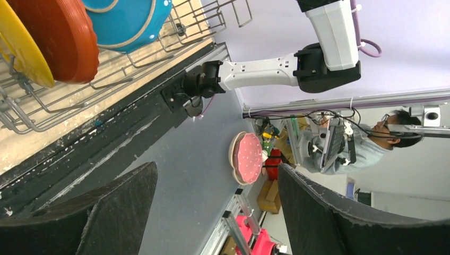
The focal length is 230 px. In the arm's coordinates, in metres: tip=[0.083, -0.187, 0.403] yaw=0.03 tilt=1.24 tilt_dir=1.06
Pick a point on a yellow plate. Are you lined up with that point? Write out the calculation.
Yellow plate: pixel (30, 63)
Going straight down, the gripper lands at: (16, 157)
Gap right in the image ≈ -0.035 m, after correcting for the viewing angle (in raw pixels, the point is right of the landing spot)
Gap up in the image ≈ 0.113 m
Image right, in the arm's axes = (cos(yaw), sin(yaw)) = (cos(0.03), sin(0.03)) = (1.000, 0.030)
Image up, in the arm's axes = (-sin(yaw), cos(yaw)) = (-0.030, 1.000)
Move = gap right × image right + gap up × image up = -0.035 × (1.000, 0.030) + 0.113 × (-0.030, 1.000) = (-0.038, 0.112) m
New position = tip + move = (0.083, -0.187) + (-0.038, 0.112) = (0.045, -0.075) m
Distance to move = √((-0.038)² + 0.112²) = 0.118 m
Lined up (within 0.02 m)? 0.118 ≥ 0.02, so no
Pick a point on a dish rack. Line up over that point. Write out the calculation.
Dish rack: pixel (36, 107)
Going straight down, the gripper lands at: (16, 157)
Gap right in the image ≈ 0.019 m
Gap up in the image ≈ 0.085 m
Image right, in the arm's axes = (cos(yaw), sin(yaw)) = (cos(0.03), sin(0.03)) = (1.000, 0.030)
Image up, in the arm's axes = (-sin(yaw), cos(yaw)) = (-0.030, 1.000)
Move = gap right × image right + gap up × image up = 0.019 × (1.000, 0.030) + 0.085 × (-0.030, 1.000) = (0.016, 0.086) m
New position = tip + move = (0.083, -0.187) + (0.016, 0.086) = (0.099, -0.101) m
Distance to move = √(0.016² + 0.086²) = 0.087 m
Lined up before the move (within 0.02 m)? 0.087 ≥ 0.02, so no
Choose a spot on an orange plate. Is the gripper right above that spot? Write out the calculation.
Orange plate: pixel (55, 19)
Going straight down, the gripper lands at: (16, 157)
Gap right in the image ≈ -0.023 m, after correcting for the viewing angle (in raw pixels, the point is right of the landing spot)
Gap up in the image ≈ 0.165 m
Image right, in the arm's axes = (cos(yaw), sin(yaw)) = (cos(0.03), sin(0.03)) = (1.000, 0.030)
Image up, in the arm's axes = (-sin(yaw), cos(yaw)) = (-0.030, 1.000)
Move = gap right × image right + gap up × image up = -0.023 × (1.000, 0.030) + 0.165 × (-0.030, 1.000) = (-0.028, 0.164) m
New position = tip + move = (0.083, -0.187) + (-0.028, 0.164) = (0.055, -0.023) m
Distance to move = √((-0.028)² + 0.164²) = 0.166 m
Lined up (within 0.02 m)? 0.166 ≥ 0.02, so no
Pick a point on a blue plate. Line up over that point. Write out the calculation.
Blue plate: pixel (119, 23)
Going straight down, the gripper lands at: (16, 157)
Gap right in the image ≈ 0.037 m
Gap up in the image ≈ 0.181 m
Image right, in the arm's axes = (cos(yaw), sin(yaw)) = (cos(0.03), sin(0.03)) = (1.000, 0.030)
Image up, in the arm's axes = (-sin(yaw), cos(yaw)) = (-0.030, 1.000)
Move = gap right × image right + gap up × image up = 0.037 × (1.000, 0.030) + 0.181 × (-0.030, 1.000) = (0.032, 0.182) m
New position = tip + move = (0.083, -0.187) + (0.032, 0.182) = (0.115, -0.005) m
Distance to move = √(0.032² + 0.182²) = 0.185 m
Lined up before the move (within 0.02 m)? 0.185 ≥ 0.02, so no
